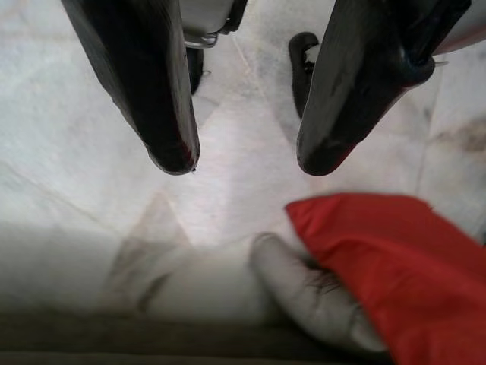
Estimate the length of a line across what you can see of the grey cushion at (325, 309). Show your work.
Physical size ≈ 29.3 cm
Endpoints: (254, 238), (366, 350)
Size in the image = √((366 - 254)² + (350 - 238)²) = 158 px
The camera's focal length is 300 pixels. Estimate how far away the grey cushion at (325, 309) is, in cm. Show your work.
Depth = focal length × physical size / size in the image = 300 × 29.3 / 158 = 55.6 cm
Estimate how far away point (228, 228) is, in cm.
65.4
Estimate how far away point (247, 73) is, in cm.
62.5
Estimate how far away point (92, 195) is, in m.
0.590
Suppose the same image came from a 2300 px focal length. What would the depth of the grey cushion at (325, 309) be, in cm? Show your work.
Depth = focal length × physical size / size in the image = 2300 × 29.3 / 158 = 426.5 cm
